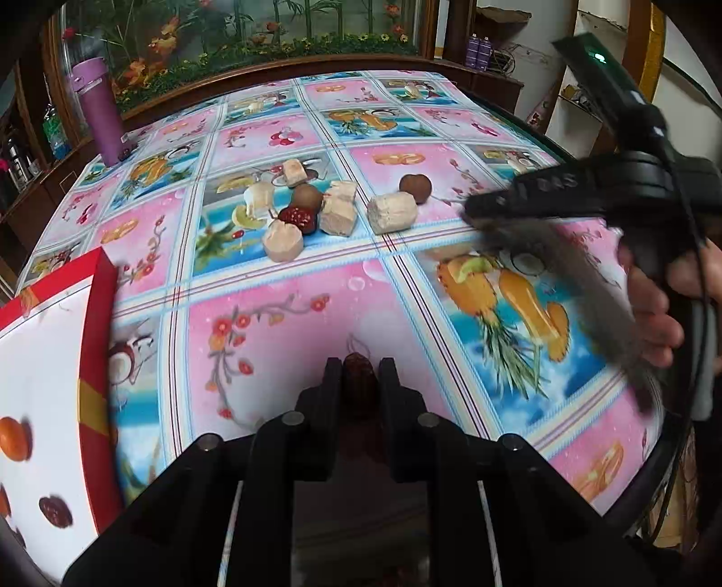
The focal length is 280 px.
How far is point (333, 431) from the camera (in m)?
0.08
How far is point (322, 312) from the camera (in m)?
0.15
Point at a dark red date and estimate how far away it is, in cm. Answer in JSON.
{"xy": [359, 384], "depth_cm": 11.8}
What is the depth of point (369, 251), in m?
0.17
